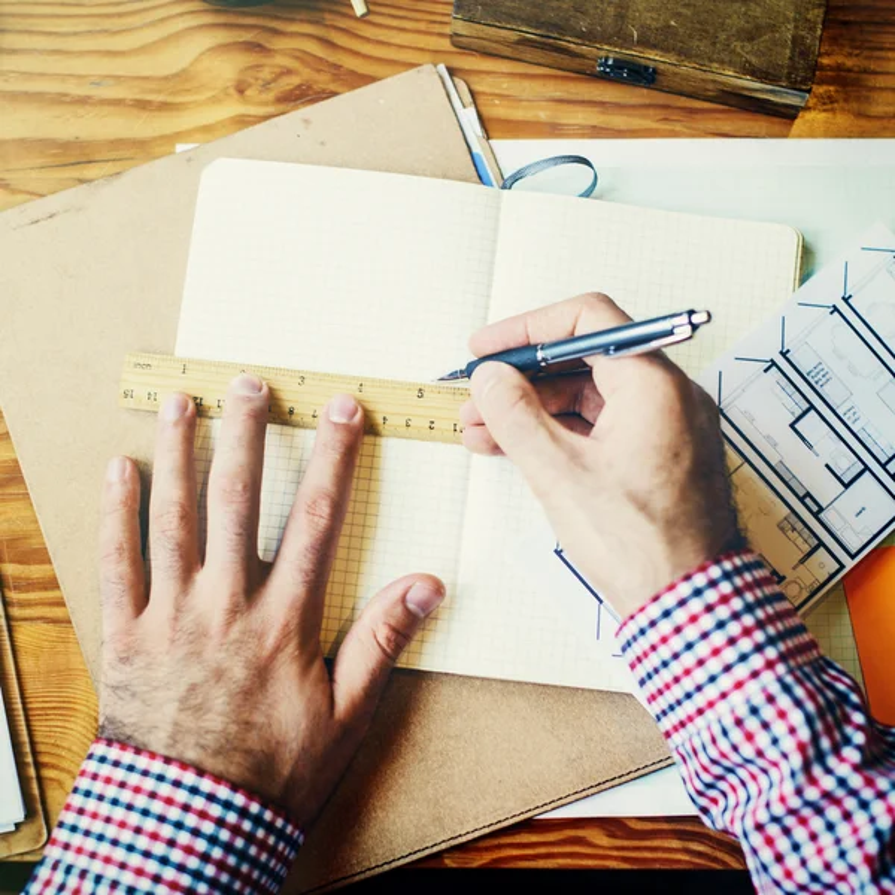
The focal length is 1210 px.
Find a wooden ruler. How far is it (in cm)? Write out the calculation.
Pixel: (297, 396)
Opposite edges: (121, 375), (458, 413)
Size in pixels = sqrt((458 - 121)^2 + (413 - 375)^2) = 339 px
True size ≈ 15.0 cm
Depth = focal length * true size / size in pixels = 1210 * 15.0 / 339 = 53.5 cm
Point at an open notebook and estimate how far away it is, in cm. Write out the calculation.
Pixel: (418, 325)
Opposite edges: (324, 169), (628, 688)
Size in pixels = sqrt((628 - 324)^2 + (688 - 169)^2) = 601 px
True size ≈ 27.1 cm
Depth = focal length * true size / size in pixels = 1210 * 27.1 / 601 = 54.6 cm
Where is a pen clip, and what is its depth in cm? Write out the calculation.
Pixel: (654, 343)
Opposite edges: (607, 357), (692, 331)
Size in pixels = sqrt((692 - 607)^2 + (357 - 331)^2) = 89 px
True size ≈ 3.3 cm
Depth = focal length * true size / size in pixels = 1210 * 3.3 / 89 = 44.9 cm
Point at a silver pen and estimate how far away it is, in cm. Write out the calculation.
Pixel: (597, 343)
Opposite edges: (439, 379), (710, 319)
Size in pixels = sqrt((710 - 439)^2 + (379 - 319)^2) = 278 px
True size ≈ 10.7 cm
Depth = focal length * true size / size in pixels = 1210 * 10.7 / 278 = 46.6 cm
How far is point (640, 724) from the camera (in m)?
0.52
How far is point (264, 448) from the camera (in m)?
0.53
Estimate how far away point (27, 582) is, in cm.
53.8
